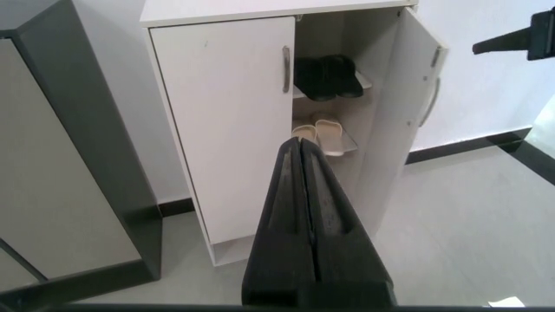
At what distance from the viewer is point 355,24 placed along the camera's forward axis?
2.278 feet

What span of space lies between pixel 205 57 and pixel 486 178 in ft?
4.029

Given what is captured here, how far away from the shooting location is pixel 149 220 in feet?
2.810

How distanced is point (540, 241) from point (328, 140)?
85.6 cm

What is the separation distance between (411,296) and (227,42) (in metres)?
0.842

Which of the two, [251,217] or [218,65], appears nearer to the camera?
[218,65]

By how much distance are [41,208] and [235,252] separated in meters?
0.521

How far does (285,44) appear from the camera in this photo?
491 millimetres

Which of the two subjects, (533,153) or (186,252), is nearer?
(186,252)

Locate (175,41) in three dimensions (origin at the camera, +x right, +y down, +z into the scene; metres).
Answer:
(-0.157, -0.187, 0.442)

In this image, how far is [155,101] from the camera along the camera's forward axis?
0.760 m

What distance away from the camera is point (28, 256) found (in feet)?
2.094

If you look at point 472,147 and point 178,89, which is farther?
point 472,147

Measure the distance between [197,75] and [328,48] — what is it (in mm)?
440

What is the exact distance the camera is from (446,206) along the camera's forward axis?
1.056 metres

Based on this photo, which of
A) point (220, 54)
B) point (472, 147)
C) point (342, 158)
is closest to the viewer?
point (220, 54)

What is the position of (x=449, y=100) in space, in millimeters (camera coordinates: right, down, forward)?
(668, -232, 1077)

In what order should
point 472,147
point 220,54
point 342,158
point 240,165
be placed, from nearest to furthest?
point 220,54 → point 240,165 → point 342,158 → point 472,147

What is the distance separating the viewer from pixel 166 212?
3.323 feet

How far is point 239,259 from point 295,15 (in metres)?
0.716

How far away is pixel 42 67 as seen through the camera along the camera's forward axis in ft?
1.413

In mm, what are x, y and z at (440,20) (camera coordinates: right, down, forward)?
(497, -424, 846)

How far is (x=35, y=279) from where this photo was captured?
690 mm
